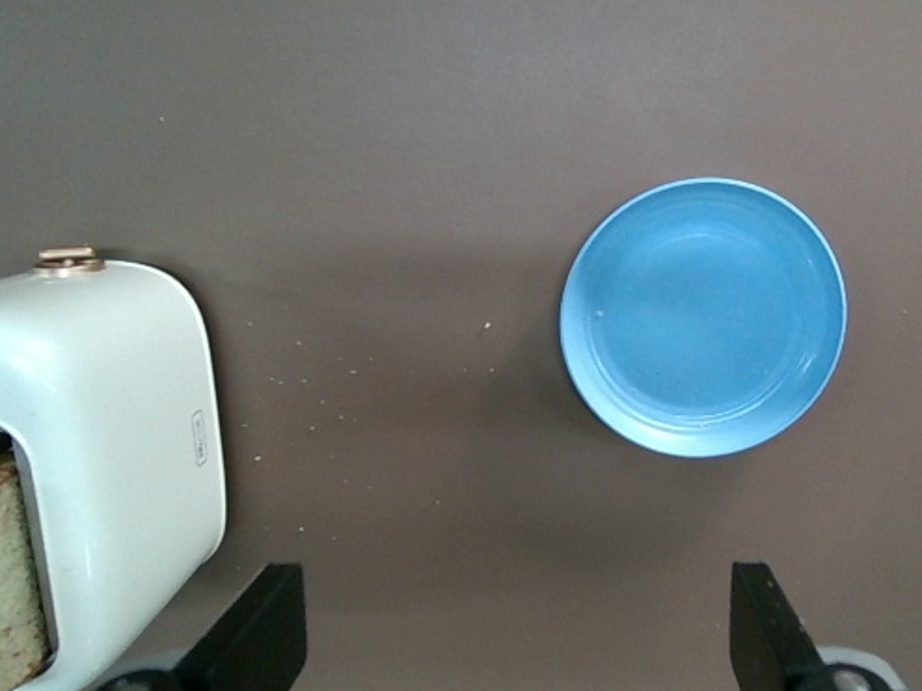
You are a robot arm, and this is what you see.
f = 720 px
How far does the bread slice located at (4, 608) sit to either side of the jaws (m)? Answer: 0.278 left
Under 0.69 m from my fingertips to the toaster located at (86, 351)? Return a boolean. Answer: True
Is the blue plate located at (703, 304) rightward of where the gripper currently is? Return a boolean. Answer: True
